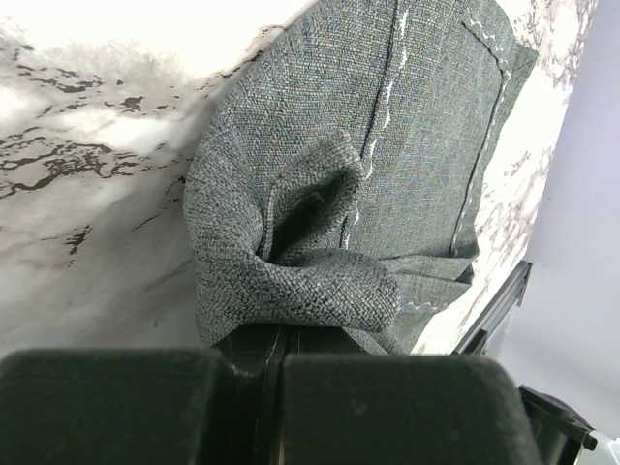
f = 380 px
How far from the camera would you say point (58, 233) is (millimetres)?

Looks like 89 millimetres.

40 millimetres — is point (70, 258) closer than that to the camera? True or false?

false

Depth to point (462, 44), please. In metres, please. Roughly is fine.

That's 0.20 metres.

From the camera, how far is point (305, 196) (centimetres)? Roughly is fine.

It's 13 centimetres away.

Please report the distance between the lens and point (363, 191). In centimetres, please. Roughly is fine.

Estimated at 18 centimetres.

